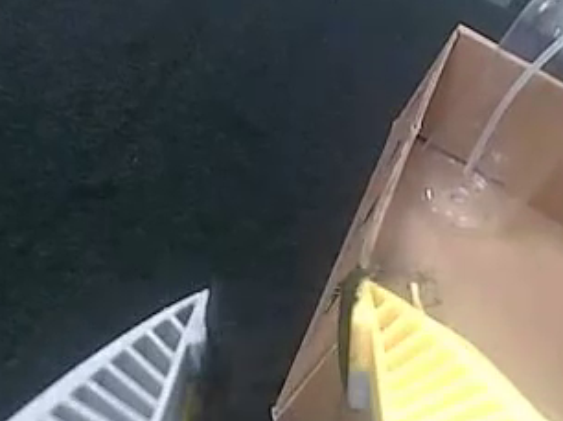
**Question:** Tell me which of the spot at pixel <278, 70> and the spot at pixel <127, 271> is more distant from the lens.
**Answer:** spot at pixel <278, 70>

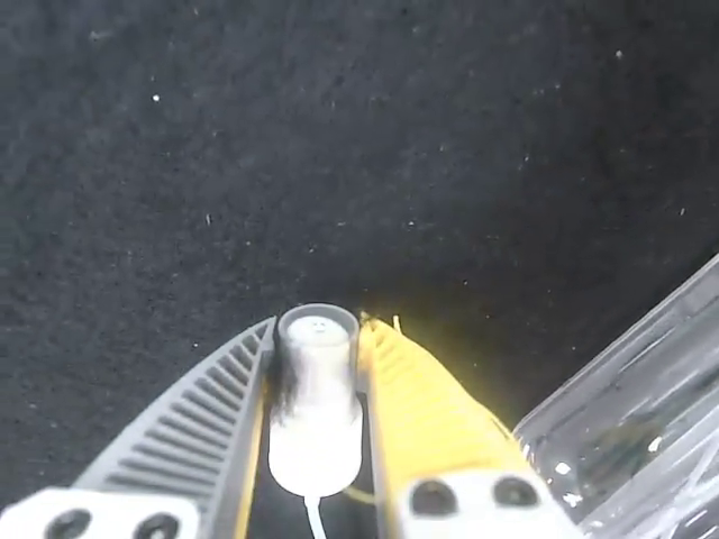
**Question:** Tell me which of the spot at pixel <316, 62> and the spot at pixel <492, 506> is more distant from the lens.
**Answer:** spot at pixel <316, 62>

